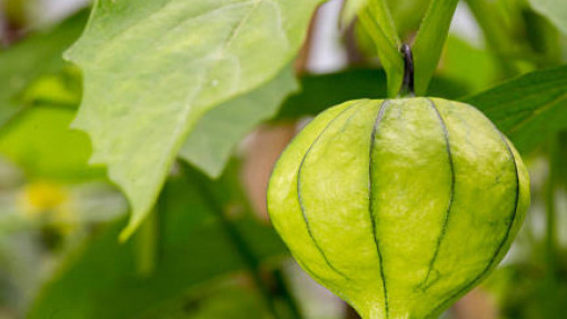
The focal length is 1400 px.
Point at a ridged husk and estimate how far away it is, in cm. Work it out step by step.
Pixel: (399, 209)
Edge pixels: (279, 233), (526, 180)
Size in pixels = √((526 − 279)² + (233 − 180)²) = 253 px
Actual size ≈ 4.1 cm
Depth = focal length × actual size / size in pixels = 1400 × 4.1 / 253 = 22.7 cm
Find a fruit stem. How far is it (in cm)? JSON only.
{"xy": [407, 72], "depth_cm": 23.9}
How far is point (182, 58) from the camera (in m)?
0.22
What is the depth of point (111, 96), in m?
0.22
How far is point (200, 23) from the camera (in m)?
0.22
